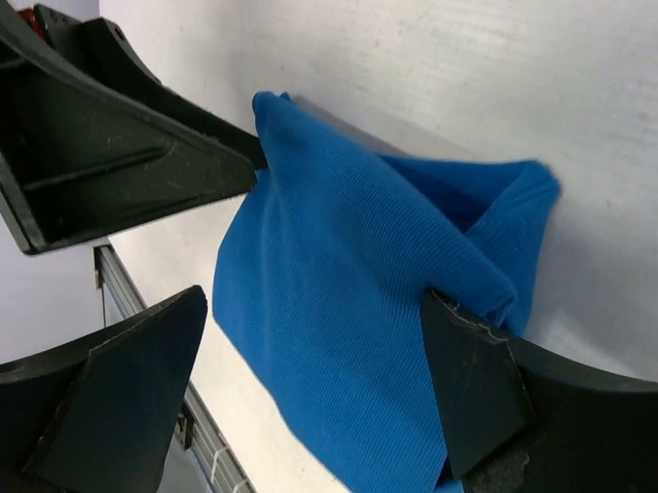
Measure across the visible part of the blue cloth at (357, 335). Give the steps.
Actual size ~ 16.4 cm
Opposite edges: (325, 463), (404, 157)
Apparent size = sqrt((404 - 325)**2 + (463 - 157)**2) = 316 px
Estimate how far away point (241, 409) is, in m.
0.397
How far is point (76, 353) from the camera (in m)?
0.083
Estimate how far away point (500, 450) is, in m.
0.081
